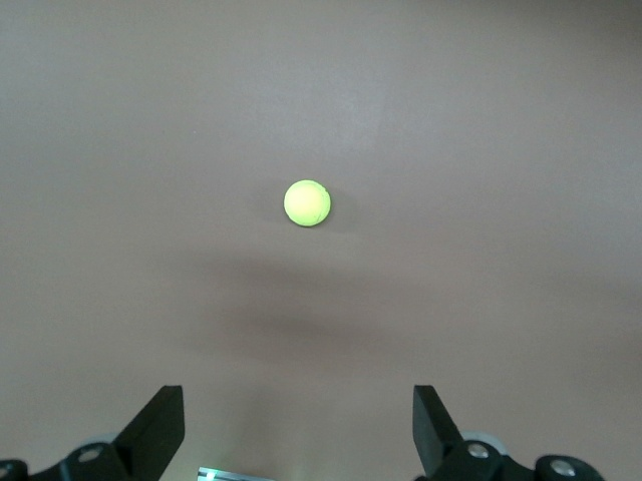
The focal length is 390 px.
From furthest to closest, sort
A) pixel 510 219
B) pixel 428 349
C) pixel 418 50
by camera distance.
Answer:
pixel 428 349 → pixel 510 219 → pixel 418 50

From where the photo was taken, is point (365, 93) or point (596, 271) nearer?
point (365, 93)

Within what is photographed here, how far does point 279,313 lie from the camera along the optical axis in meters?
0.62

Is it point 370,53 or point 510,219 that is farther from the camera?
point 510,219

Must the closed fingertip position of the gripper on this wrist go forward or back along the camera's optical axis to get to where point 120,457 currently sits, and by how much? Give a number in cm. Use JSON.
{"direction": "back", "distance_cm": 5.5}

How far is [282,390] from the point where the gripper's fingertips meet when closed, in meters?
0.51

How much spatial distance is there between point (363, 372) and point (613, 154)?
498 mm

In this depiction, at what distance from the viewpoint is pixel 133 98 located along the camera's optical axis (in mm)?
564

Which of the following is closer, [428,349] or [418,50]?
[418,50]

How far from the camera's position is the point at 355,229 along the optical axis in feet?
1.94

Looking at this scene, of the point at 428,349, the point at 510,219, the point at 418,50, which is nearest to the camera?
the point at 418,50

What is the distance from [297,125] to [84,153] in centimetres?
32.3

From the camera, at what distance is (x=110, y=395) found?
2.123 feet

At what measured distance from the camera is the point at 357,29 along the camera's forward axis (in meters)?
0.54

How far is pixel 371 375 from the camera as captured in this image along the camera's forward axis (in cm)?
63.0

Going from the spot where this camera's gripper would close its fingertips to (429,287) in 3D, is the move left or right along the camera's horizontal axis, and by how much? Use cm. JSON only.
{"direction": "right", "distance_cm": 17.4}

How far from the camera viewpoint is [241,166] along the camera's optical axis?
57.8cm

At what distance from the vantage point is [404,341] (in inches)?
24.37

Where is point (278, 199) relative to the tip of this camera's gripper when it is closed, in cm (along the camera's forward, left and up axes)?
(42.1, 5.8, 13.0)

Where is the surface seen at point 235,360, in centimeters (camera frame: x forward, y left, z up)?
(63.1, 14.5, -18.8)

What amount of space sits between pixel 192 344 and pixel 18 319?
0.29m

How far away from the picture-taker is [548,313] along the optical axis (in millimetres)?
606

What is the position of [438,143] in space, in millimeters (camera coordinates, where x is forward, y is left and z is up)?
(566, -167, 148)

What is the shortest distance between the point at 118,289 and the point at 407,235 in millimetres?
462

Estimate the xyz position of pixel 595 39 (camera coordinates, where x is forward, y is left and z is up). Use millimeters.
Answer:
(537, -377, 286)

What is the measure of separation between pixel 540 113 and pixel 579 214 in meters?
0.16

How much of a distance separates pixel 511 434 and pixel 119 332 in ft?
2.19
